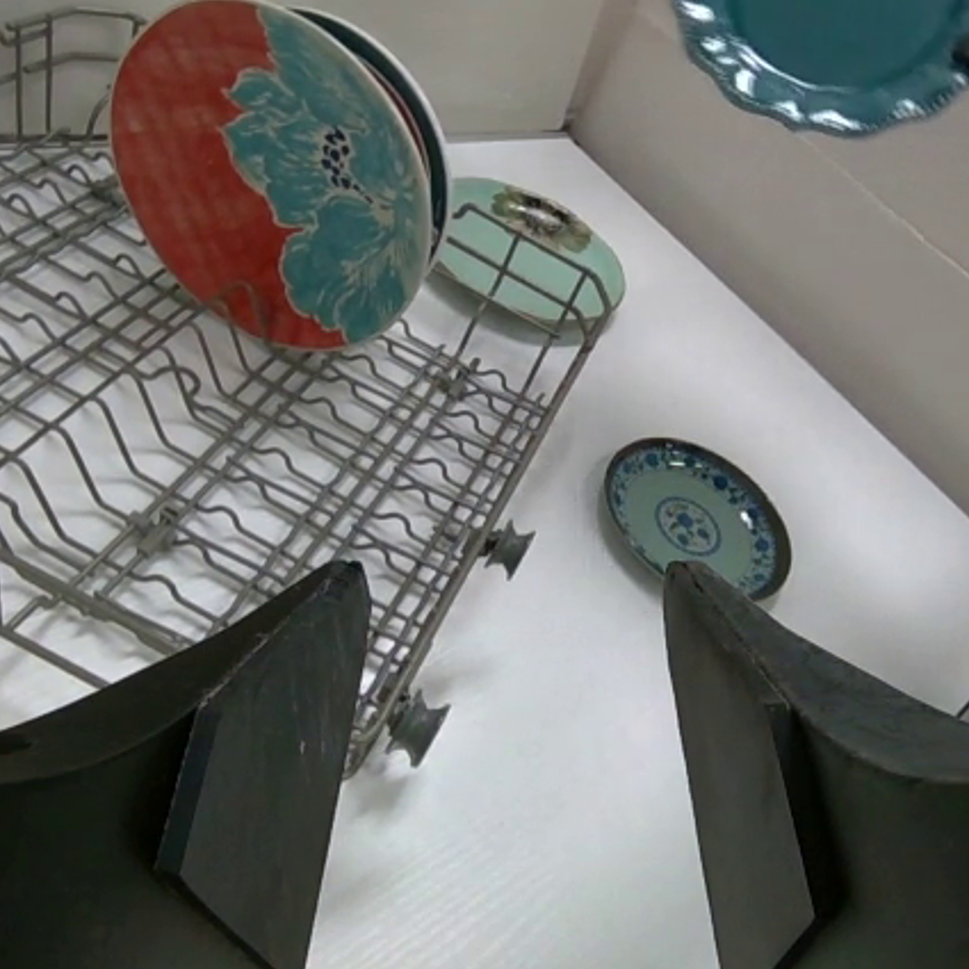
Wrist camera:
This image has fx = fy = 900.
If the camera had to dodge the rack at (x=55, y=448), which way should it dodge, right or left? right
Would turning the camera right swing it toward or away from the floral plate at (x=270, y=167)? away from
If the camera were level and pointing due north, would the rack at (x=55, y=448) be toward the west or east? west
